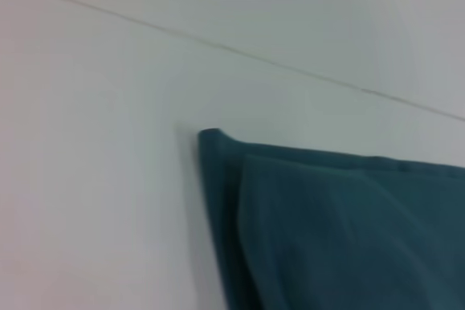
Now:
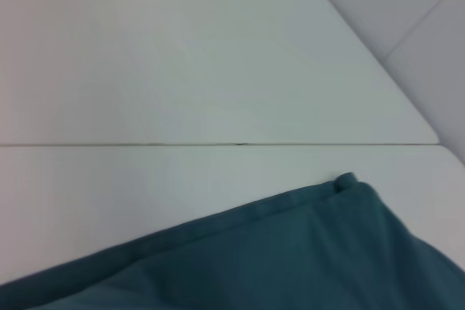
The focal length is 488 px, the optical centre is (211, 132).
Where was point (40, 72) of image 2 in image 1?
[298, 9]
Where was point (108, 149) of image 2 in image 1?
[355, 90]
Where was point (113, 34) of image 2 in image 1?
out of view
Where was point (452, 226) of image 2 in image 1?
out of view
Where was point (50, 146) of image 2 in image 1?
[309, 73]
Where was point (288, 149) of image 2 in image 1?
out of view
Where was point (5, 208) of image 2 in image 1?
[276, 113]
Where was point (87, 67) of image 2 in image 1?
[335, 13]
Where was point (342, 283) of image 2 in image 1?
out of view
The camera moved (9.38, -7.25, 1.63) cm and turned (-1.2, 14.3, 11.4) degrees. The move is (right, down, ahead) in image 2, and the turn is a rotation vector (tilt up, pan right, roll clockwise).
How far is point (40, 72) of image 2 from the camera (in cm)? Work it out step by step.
Match in image 1: (298, 9)
Lens distortion: small
Without the rotation = (298, 9) rotated by (1.2, -14.3, -11.4) degrees = (149, -4)
Shift in x = 149 - 40 = 109 px
Pixels from centre = 149 - 211 = -62 px
Depth = (focal length × move right - pixels from centre × move ahead) / shift = (488 × 9.38 - (-62) × 1.63) / 109 = (4577.44 - (-101.06)) / 109 = 4678.5 / 109 = 42.9 cm
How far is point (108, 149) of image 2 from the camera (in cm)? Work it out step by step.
Match in image 1: (355, 90)
Lens distortion: small
Without the rotation = (355, 90) rotated by (1.2, -14.3, -11.4) degrees = (219, 67)
Shift in x = 219 - 108 = 111 px
Pixels from centre = 219 - 211 = 8 px
Depth = (focal length × move right - pixels from centre × move ahead) / shift = (488 × 9.38 - 8 × 1.63) / 111 = (4577.44 - 13.04) / 111 = 4564.4 / 111 = 41.1 cm
